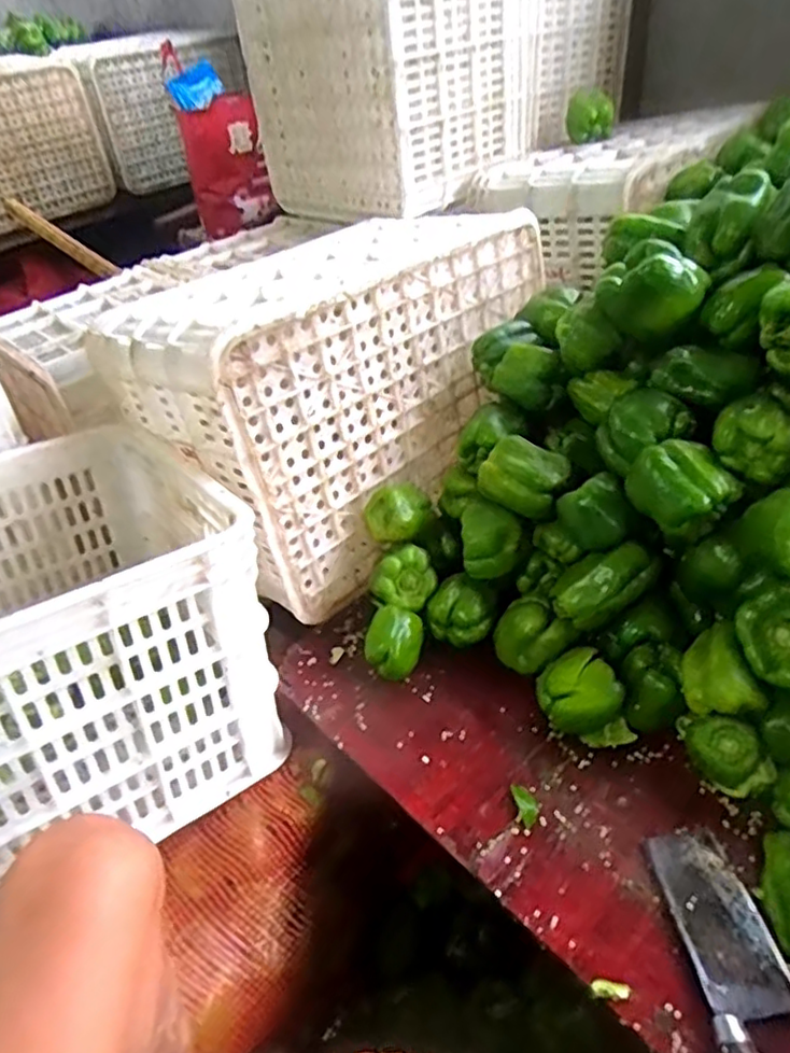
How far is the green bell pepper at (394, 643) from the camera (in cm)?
68.1
